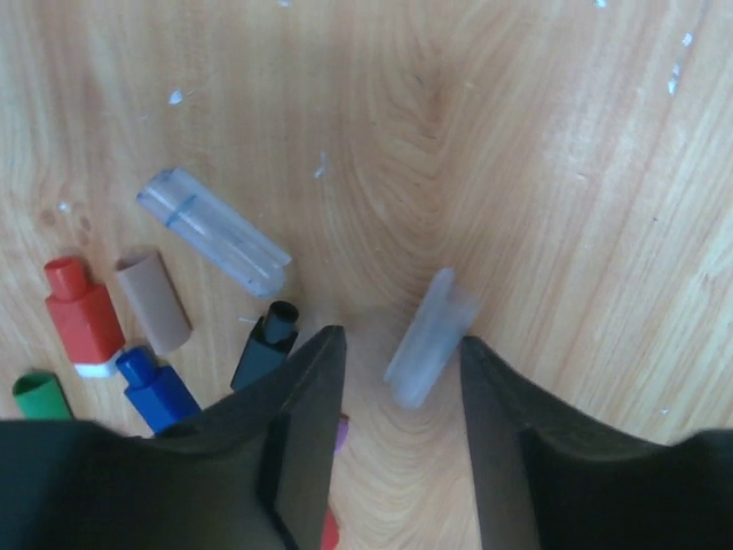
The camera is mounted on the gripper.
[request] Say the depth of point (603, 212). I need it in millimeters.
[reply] 125 millimeters
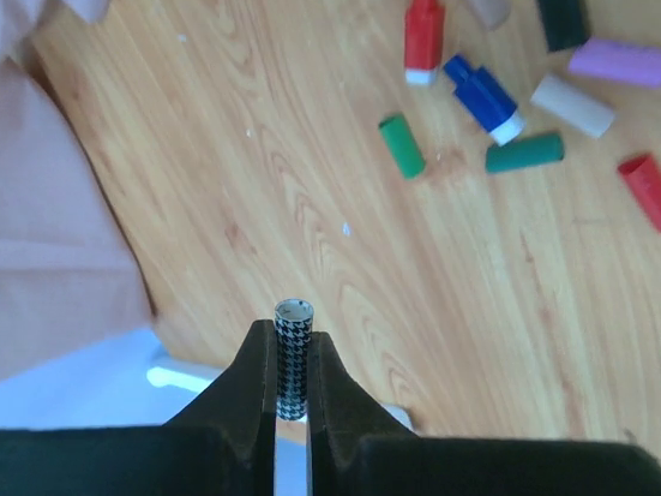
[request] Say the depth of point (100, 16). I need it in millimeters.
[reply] 311 millimeters
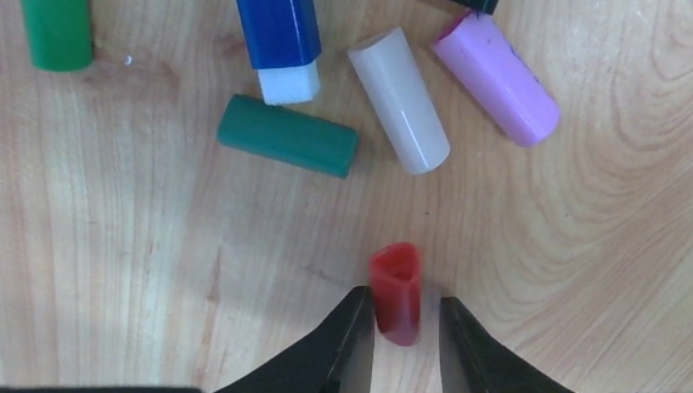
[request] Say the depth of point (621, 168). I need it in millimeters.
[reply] 119 millimeters
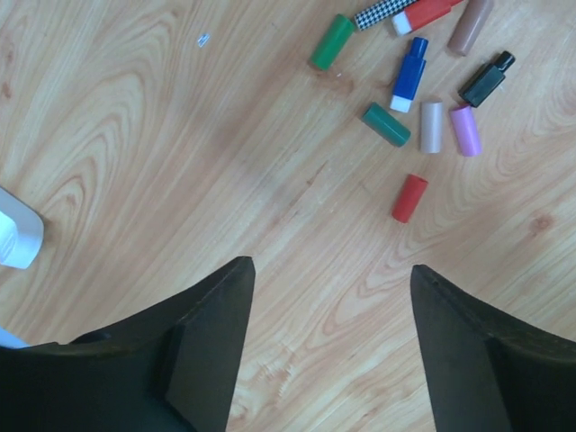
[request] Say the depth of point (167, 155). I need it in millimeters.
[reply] 269 millimeters
